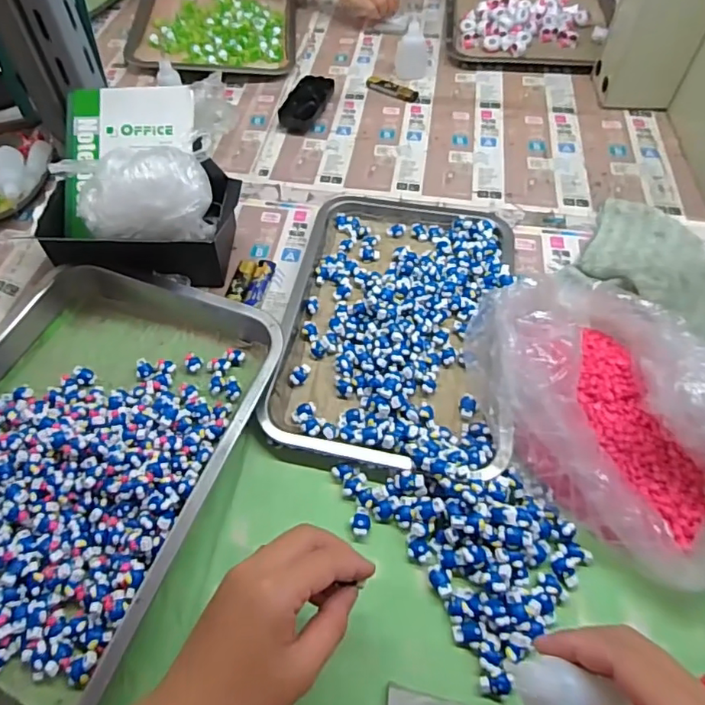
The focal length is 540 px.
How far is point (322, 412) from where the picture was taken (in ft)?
1.584

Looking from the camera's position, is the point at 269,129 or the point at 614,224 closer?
the point at 614,224

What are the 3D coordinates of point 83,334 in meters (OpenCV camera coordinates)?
(-0.277, -0.020, 0.527)

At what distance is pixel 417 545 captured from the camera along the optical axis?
41.8 centimetres

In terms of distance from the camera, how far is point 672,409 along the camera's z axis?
1.361 ft

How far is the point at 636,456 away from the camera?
44.8 centimetres

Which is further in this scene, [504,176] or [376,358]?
[504,176]

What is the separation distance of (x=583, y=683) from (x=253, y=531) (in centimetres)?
23.6

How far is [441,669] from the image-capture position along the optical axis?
0.384 m

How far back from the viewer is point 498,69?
80.1cm

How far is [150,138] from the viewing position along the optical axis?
538mm

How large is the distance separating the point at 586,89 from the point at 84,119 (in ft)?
2.173

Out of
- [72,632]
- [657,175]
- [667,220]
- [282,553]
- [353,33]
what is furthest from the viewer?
[353,33]

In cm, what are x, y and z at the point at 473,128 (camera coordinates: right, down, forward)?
(15.8, -30.3, 71.8)

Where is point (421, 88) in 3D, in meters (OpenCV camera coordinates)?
(0.098, -0.389, 0.771)

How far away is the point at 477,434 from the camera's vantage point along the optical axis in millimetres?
462

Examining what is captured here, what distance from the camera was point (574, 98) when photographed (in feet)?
2.460

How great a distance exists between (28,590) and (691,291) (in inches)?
24.01

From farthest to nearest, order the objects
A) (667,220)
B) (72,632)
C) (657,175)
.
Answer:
(657,175)
(667,220)
(72,632)

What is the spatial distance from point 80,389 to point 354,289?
11.11 inches

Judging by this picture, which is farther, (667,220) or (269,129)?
(269,129)

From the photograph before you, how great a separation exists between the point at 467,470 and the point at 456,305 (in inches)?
6.76

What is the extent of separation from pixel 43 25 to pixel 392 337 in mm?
468
